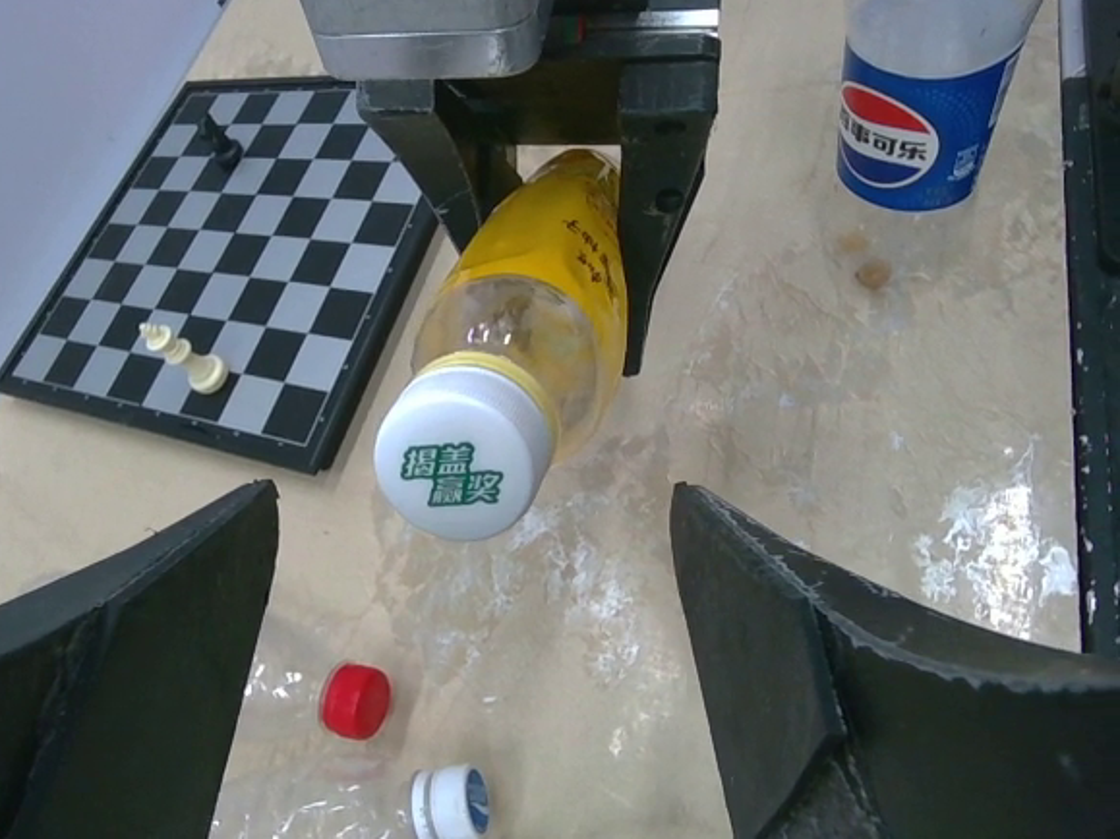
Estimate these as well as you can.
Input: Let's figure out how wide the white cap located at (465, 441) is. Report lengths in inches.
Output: Approx. 1.1 in
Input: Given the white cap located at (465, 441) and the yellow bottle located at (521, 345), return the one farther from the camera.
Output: The yellow bottle
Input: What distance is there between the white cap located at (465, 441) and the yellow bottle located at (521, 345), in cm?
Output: Approx. 3.2 cm
